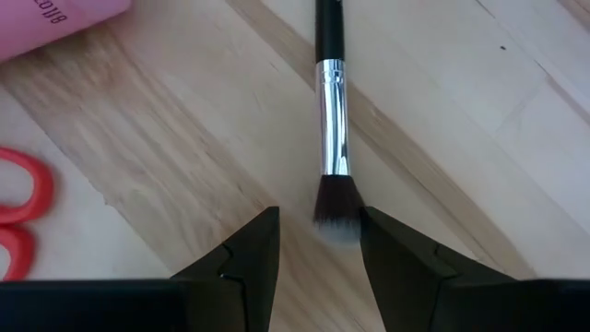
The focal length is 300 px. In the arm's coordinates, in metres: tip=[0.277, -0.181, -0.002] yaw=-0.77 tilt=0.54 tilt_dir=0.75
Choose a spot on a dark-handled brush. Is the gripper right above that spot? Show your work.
Dark-handled brush: pixel (333, 101)
Spot straight below the gripper: (322, 221)
Offset right in the picture ≈ 0.004 m
Offset up in the picture ≈ 0.047 m
Picture right, in the arm's axes = (cos(yaw), sin(yaw)) = (cos(-0.77), sin(-0.77)) = (0.718, -0.696)
Picture up, in the arm's axes = (-sin(yaw), cos(yaw)) = (0.696, 0.718)
Move = offset right × picture right + offset up × picture up = 0.004 × (0.718, -0.696) + 0.047 × (0.696, 0.718) = (0.036, 0.031) m
Target = tip + move = (0.277, -0.181) + (0.036, 0.031) = (0.313, -0.150) m
Distance to move = √(0.036² + 0.031²) = 0.048 m
Lined up (within 0.02 m)? 0.048 ≥ 0.02, so no
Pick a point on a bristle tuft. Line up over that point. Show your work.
Bristle tuft: pixel (334, 214)
Spot straight below the gripper: (322, 221)
Offset right in the picture ≈ 0.004 m
Offset up in the picture ≈ 0.003 m
Picture right, in the arm's axes = (cos(yaw), sin(yaw)) = (cos(-0.77), sin(-0.77)) = (0.718, -0.696)
Picture up, in the arm's axes = (-sin(yaw), cos(yaw)) = (0.696, 0.718)
Move = offset right × picture right + offset up × picture up = 0.004 × (0.718, -0.696) + 0.003 × (0.696, 0.718) = (0.005, -0.001) m
Target = tip + move = (0.277, -0.181) + (0.005, -0.001) = (0.282, -0.182) m
Distance to move = √(0.005² + (-0.001)²) = 0.005 m
Lined up before moving (within 0.02 m)? 0.005 < 0.02, so yes
